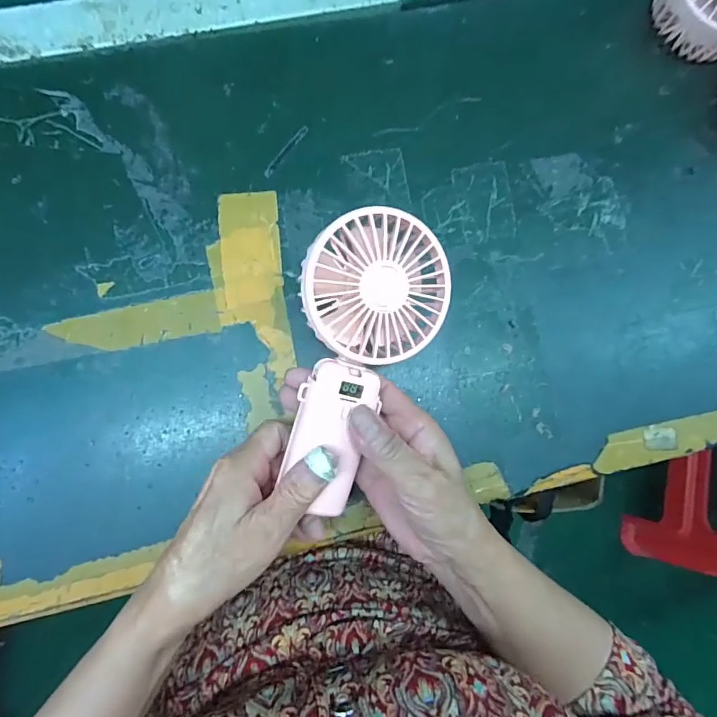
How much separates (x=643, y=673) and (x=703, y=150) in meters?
0.404

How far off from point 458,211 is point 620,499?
3.310ft

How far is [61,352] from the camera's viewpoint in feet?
1.103

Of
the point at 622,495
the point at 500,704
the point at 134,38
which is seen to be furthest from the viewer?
the point at 622,495

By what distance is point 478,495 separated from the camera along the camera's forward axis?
34.9 cm

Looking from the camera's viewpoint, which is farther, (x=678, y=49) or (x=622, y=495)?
(x=622, y=495)

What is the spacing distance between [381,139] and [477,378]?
20.2cm

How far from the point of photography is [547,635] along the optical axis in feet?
0.979

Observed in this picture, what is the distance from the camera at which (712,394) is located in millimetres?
382

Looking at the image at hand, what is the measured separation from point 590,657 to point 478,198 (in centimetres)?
33.5

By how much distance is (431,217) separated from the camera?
0.372m

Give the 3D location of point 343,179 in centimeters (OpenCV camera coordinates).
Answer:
(-1.2, -14.0, 37.0)

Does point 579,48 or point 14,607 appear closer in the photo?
point 14,607

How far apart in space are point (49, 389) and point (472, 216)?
34.1cm

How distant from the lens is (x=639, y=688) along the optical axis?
30.3 cm

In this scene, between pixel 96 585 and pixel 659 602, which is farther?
pixel 659 602

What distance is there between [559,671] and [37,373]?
0.407 metres

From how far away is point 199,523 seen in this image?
25.4 centimetres

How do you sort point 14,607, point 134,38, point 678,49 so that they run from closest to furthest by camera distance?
1. point 14,607
2. point 134,38
3. point 678,49

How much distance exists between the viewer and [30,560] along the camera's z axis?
12.65 inches

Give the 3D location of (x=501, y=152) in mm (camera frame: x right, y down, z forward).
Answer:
(115, -166, 384)

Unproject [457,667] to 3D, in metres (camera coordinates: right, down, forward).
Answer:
(0.056, 0.176, 0.266)

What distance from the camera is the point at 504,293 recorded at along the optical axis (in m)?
0.370
